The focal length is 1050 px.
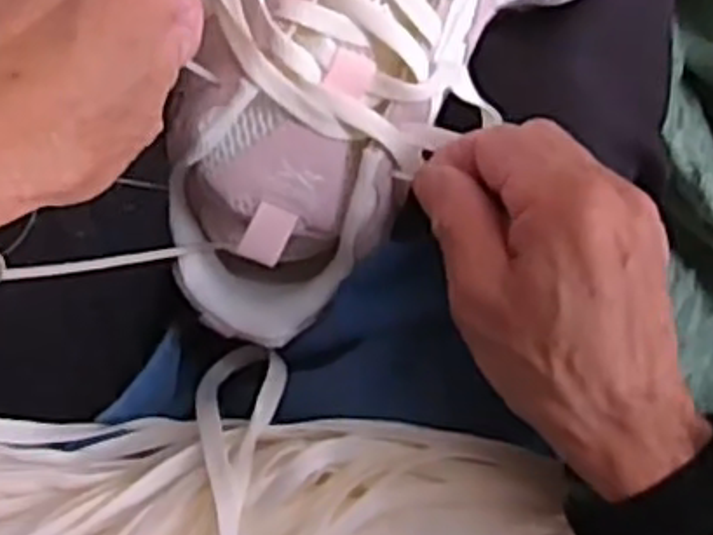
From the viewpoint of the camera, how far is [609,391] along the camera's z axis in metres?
0.33

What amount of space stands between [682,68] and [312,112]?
43.8cm

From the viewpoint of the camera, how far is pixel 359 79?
0.37m

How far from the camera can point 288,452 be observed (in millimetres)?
383

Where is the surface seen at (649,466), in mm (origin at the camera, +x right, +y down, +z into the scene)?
(83, 58, 332)

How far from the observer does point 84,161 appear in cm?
27.3

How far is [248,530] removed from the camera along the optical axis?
1.251 ft

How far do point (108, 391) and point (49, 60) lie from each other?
0.576ft

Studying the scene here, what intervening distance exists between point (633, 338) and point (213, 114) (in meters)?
0.15

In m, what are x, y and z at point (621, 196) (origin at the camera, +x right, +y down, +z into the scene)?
(0.079, -0.023, 0.344)

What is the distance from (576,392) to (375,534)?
0.331ft

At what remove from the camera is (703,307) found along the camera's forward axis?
0.86m

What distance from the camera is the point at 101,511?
1.221 feet

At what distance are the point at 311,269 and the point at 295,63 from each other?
0.10 meters

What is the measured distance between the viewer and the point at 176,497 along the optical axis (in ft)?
1.24

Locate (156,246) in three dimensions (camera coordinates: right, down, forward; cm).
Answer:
(-8.0, -0.8, 40.2)

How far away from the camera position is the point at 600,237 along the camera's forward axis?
33.5cm
